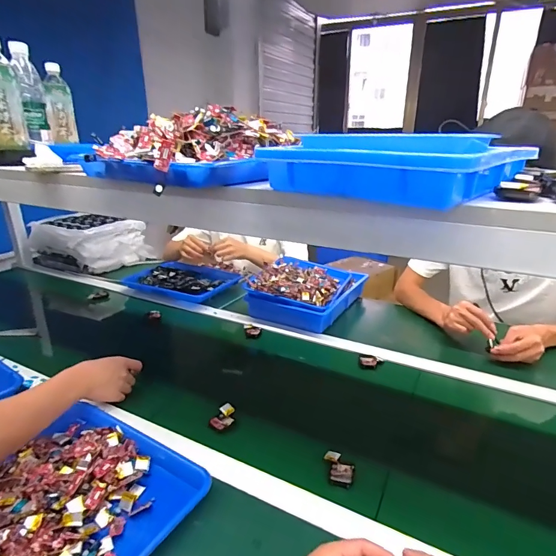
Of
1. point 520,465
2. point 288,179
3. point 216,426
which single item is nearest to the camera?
point 288,179

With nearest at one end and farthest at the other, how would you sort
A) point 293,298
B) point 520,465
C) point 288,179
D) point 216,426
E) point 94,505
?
point 288,179, point 94,505, point 216,426, point 293,298, point 520,465

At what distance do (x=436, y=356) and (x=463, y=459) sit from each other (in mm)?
444

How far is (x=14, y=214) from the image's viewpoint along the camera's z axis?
1.311 m

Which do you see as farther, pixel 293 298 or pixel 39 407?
pixel 293 298

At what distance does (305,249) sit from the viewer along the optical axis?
53.94 inches

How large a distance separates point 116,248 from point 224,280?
0.418 meters

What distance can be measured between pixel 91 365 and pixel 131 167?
0.386 m

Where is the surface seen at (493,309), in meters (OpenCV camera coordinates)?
(0.595, 0.088, 1.047)

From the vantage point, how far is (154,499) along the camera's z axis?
52.0cm

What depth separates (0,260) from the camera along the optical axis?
1.801m

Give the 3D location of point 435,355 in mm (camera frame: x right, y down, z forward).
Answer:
(391, 192, 941)

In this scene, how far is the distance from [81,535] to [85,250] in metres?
0.983

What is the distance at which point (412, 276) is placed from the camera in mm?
1110

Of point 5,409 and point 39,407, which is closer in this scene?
point 5,409

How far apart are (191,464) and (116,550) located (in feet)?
0.441

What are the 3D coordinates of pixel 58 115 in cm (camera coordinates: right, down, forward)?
(-51.5, -38.1, 92.4)

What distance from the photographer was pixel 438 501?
0.526m

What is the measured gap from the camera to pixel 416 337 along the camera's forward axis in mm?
991

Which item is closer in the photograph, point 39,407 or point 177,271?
point 39,407

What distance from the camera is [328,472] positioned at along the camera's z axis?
564mm

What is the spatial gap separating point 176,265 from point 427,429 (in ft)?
3.232

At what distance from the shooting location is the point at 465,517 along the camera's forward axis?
1.646ft
